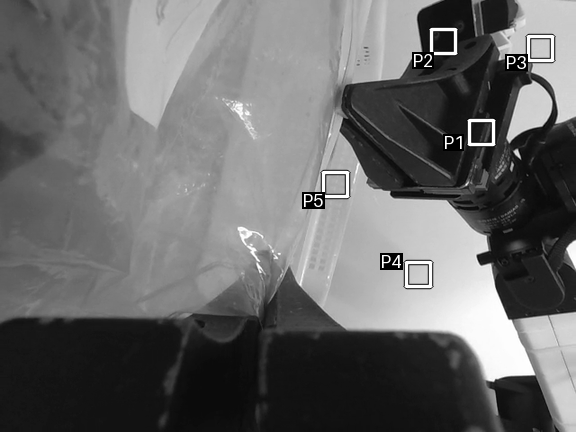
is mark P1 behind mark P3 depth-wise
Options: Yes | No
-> No
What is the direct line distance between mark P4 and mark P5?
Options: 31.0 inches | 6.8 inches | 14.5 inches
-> 14.5 inches
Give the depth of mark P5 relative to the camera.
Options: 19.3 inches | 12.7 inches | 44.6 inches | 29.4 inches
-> 19.3 inches
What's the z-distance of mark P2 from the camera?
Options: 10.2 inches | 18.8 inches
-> 10.2 inches
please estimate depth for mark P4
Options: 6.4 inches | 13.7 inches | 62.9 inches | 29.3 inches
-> 29.3 inches
